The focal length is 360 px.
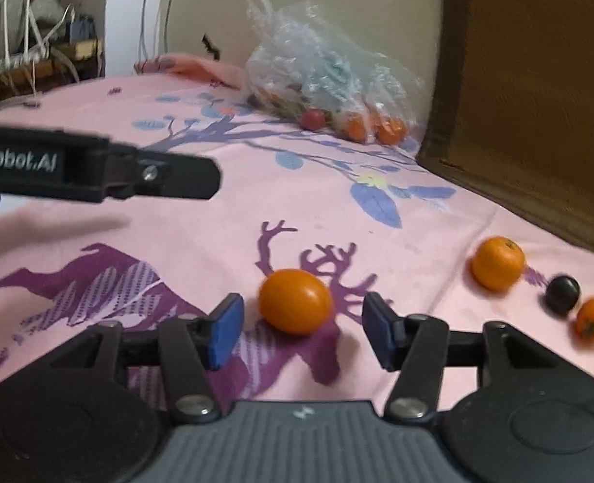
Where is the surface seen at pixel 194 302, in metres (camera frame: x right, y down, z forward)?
(-0.053, 0.032, 0.180)

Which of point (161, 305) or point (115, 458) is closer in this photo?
point (115, 458)

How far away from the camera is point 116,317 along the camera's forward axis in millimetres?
164

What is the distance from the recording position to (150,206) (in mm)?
247

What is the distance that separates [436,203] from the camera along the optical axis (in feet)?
1.010

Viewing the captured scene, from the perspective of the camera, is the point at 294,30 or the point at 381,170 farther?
the point at 294,30

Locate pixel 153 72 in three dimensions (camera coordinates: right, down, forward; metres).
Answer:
(-0.292, -0.335, 0.630)

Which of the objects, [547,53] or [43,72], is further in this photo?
[43,72]

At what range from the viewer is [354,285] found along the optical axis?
0.206 m

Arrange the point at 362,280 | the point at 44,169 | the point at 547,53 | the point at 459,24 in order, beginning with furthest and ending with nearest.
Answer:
the point at 459,24 → the point at 547,53 → the point at 362,280 → the point at 44,169

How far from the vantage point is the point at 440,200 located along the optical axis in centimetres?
31.4

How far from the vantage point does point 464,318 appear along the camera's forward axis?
0.619 feet

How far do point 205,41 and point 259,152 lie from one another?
1.558 feet

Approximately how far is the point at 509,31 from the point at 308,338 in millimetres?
398

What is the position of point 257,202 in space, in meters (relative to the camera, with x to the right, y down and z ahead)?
(-0.030, -0.029, 0.268)

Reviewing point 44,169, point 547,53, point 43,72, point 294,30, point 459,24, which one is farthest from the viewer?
point 43,72

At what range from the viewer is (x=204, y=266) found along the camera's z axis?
0.670 feet

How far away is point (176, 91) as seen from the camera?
0.518 meters

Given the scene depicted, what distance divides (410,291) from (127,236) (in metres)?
0.179

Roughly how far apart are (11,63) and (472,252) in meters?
0.950

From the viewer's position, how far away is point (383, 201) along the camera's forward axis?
297mm

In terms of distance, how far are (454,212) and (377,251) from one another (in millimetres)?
110

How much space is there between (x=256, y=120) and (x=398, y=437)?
0.432 metres
